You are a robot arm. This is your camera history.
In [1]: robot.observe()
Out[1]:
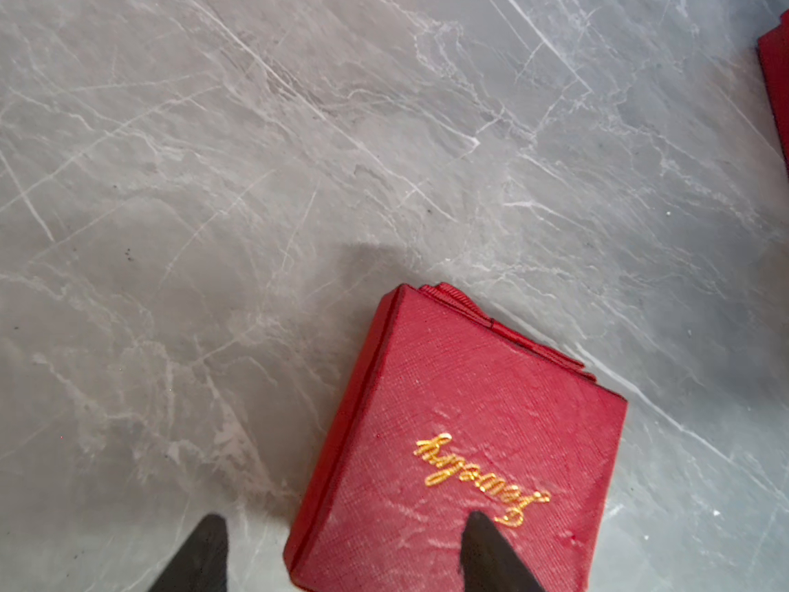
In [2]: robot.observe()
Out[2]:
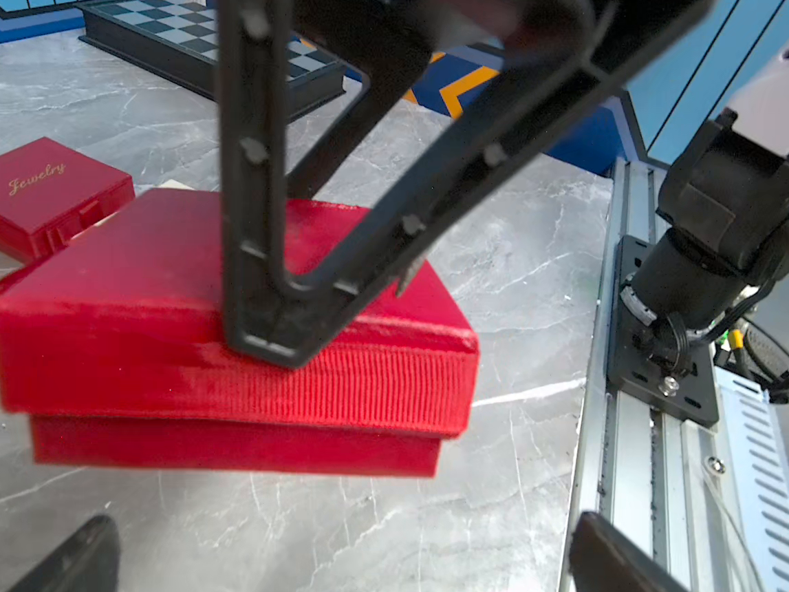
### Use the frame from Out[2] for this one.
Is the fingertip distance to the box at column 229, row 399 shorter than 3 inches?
yes

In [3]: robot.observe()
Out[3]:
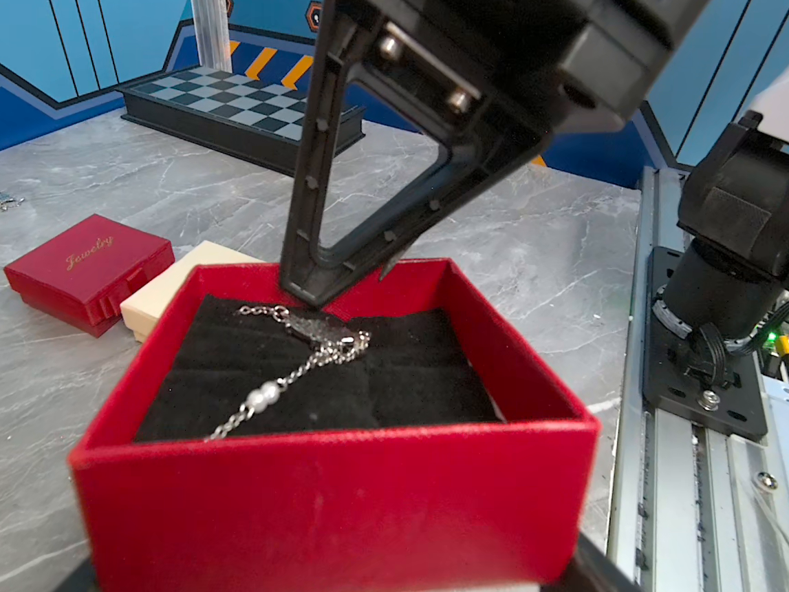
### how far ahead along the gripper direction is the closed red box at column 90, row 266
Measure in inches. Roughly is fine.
roughly 10 inches

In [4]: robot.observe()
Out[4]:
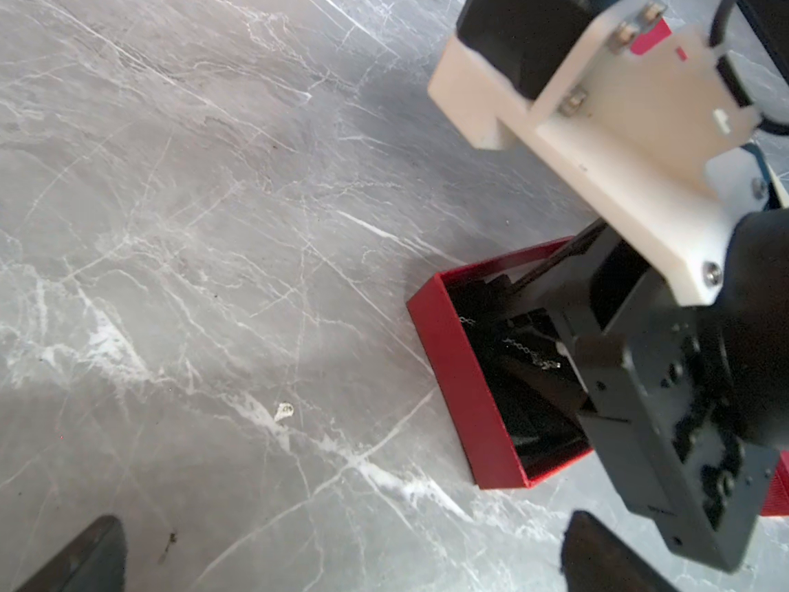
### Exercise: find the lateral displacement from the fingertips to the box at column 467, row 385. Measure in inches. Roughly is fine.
2 inches to the right

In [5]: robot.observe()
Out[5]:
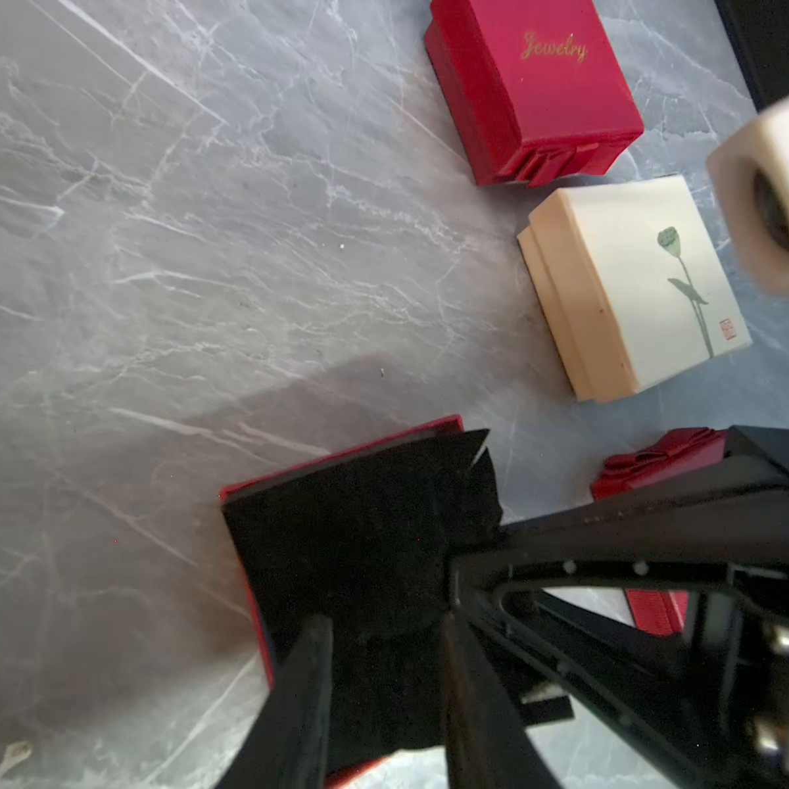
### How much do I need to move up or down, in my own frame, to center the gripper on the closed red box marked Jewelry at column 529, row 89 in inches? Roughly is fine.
4 inches up

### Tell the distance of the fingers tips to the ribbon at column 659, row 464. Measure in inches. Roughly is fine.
roughly 7 inches

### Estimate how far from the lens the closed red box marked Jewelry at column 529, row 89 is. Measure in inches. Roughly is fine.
roughly 8 inches

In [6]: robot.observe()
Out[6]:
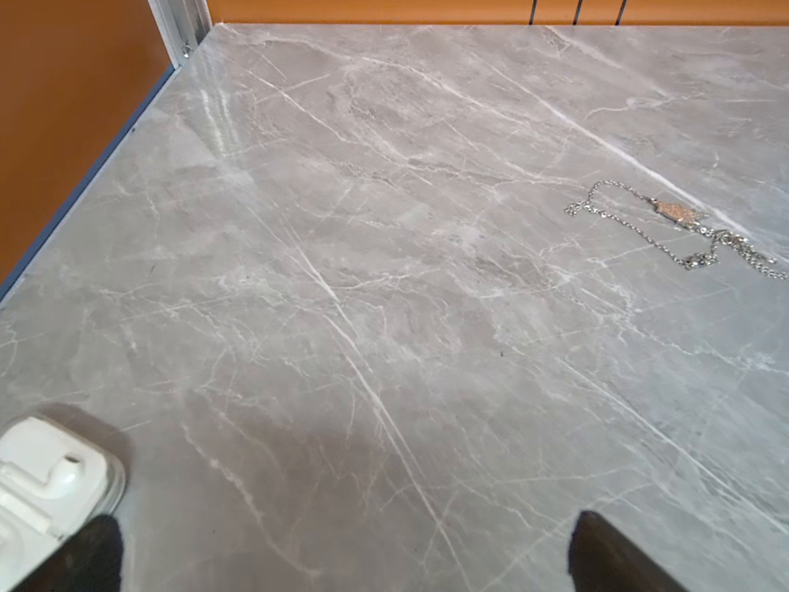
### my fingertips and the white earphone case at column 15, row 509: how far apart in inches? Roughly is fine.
roughly 6 inches

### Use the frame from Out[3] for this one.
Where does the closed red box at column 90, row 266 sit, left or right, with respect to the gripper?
left

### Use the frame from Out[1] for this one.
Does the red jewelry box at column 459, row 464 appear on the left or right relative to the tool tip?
right

